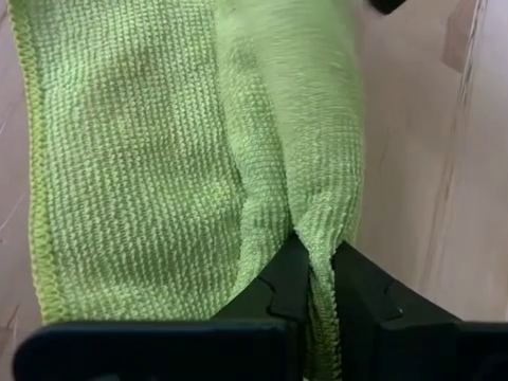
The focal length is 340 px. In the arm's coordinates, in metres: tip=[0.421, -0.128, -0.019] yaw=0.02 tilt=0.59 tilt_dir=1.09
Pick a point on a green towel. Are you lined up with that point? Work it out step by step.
Green towel: at (194, 94)
Where the gripper would land: (321, 253)
Error right in the image ≈ -0.041 m
Error up in the image ≈ 0.047 m
Image right, in the arm's axes = (cos(yaw), sin(yaw)) = (cos(0.02), sin(0.02)) = (1.000, 0.020)
Image up, in the arm's axes = (-sin(yaw), cos(yaw)) = (-0.020, 1.000)
Move = error right × image right + error up × image up = -0.041 × (1.000, 0.020) + 0.047 × (-0.020, 1.000) = (-0.042, 0.046) m
New position = tip + move = (0.421, -0.128) + (-0.042, 0.046) = (0.379, -0.082) m
Length of the move = √((-0.042)² + 0.046²) = 0.062 m
Lined up (within 0.02 m)? 0.062 ≥ 0.02, so no
